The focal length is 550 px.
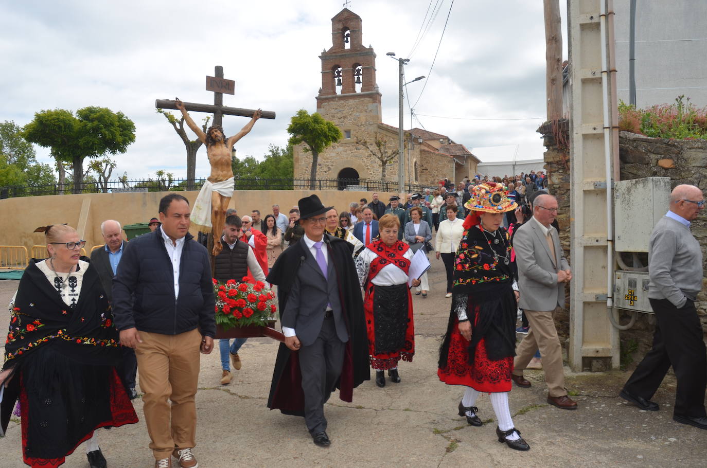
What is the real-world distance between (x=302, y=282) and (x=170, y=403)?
7.50 ft

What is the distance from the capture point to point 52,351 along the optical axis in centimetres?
391

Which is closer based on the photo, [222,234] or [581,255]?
[581,255]

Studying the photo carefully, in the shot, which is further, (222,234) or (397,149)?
(397,149)

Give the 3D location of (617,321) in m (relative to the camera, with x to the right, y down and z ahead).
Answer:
(2.80, 0.93, 5.86)

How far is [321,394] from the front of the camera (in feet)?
15.5

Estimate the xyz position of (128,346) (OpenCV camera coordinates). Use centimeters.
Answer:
(-162, 81, 398)

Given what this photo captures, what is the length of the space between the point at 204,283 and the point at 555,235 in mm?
3382

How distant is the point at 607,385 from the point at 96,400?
475 cm

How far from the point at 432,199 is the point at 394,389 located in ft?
49.9

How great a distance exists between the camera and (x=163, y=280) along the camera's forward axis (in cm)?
406

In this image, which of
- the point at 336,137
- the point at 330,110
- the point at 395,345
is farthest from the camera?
the point at 330,110

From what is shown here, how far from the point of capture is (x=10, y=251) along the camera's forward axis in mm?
19062

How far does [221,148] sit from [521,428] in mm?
5456

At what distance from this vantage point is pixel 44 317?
154 inches

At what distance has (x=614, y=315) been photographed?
5.84 m

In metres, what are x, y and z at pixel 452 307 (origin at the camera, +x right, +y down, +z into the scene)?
(0.85, 0.64, 4.75)

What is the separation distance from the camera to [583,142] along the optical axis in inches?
235

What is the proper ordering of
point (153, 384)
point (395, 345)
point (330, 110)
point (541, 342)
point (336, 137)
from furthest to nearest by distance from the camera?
1. point (330, 110)
2. point (336, 137)
3. point (395, 345)
4. point (541, 342)
5. point (153, 384)

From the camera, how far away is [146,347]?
3992mm

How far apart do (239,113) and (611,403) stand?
672cm

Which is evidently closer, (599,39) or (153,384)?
(153,384)

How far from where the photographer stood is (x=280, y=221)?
1552 centimetres
